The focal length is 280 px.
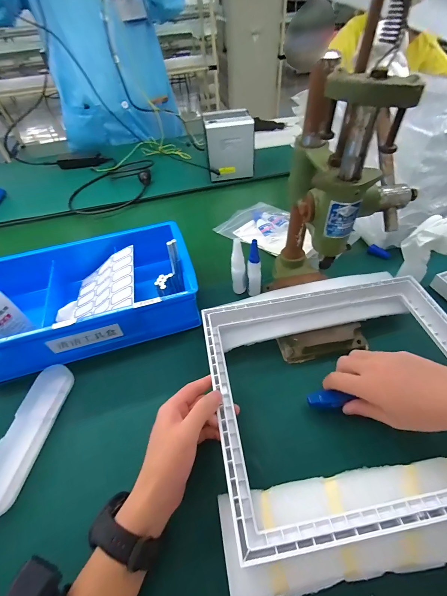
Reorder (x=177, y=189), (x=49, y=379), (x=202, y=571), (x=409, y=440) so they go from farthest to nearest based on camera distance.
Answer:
(x=177, y=189) > (x=49, y=379) > (x=409, y=440) > (x=202, y=571)

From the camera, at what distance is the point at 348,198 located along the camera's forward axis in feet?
0.937

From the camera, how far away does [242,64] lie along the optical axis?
1.930 meters

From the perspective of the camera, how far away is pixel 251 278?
47.2 cm

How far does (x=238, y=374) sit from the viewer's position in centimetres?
40.1

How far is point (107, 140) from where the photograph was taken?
0.965m

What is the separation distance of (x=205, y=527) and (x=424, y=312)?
39.0 cm

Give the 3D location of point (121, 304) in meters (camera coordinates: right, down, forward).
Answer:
(-0.152, 0.010, 0.414)

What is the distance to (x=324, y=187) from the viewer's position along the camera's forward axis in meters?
0.291

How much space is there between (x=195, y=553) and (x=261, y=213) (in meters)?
0.607

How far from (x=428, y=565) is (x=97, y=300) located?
1.664 ft

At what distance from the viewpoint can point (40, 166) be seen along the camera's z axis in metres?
0.867

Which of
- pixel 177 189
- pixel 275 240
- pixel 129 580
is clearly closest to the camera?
pixel 129 580

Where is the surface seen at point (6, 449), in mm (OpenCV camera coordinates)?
(-265, 185, 340)

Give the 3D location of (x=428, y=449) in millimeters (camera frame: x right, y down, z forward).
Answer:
(229, 169, 311)

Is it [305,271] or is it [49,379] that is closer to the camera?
[49,379]

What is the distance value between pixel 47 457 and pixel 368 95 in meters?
0.513

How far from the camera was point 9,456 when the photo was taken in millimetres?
337

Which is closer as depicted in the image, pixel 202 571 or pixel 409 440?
pixel 202 571

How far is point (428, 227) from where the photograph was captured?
0.397m

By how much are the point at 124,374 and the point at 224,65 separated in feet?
7.927

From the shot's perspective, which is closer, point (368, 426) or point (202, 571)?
point (202, 571)

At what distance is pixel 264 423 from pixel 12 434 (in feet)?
1.045
